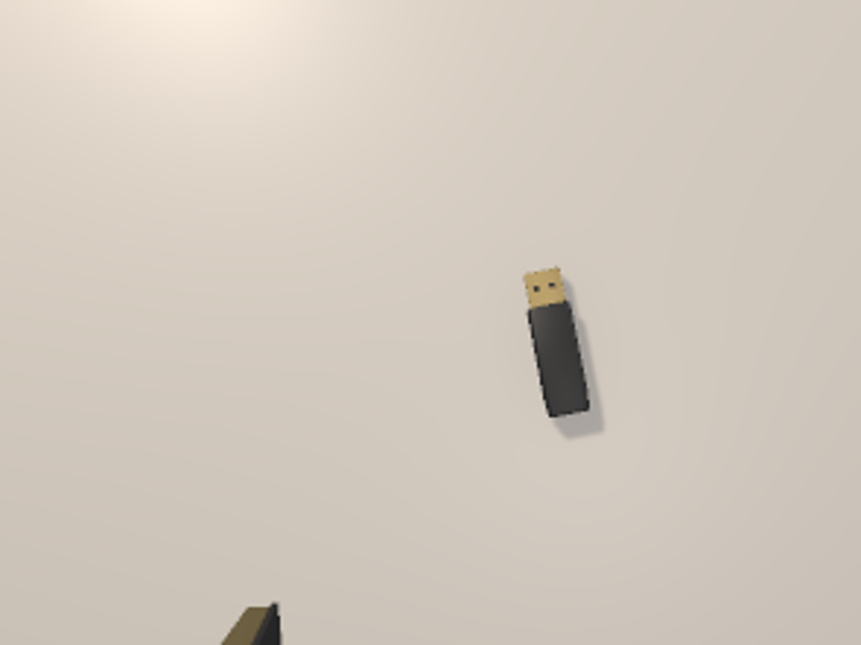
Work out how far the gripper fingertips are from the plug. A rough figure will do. 0.18 m
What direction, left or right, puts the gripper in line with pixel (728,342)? Right
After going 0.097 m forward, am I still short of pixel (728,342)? Yes
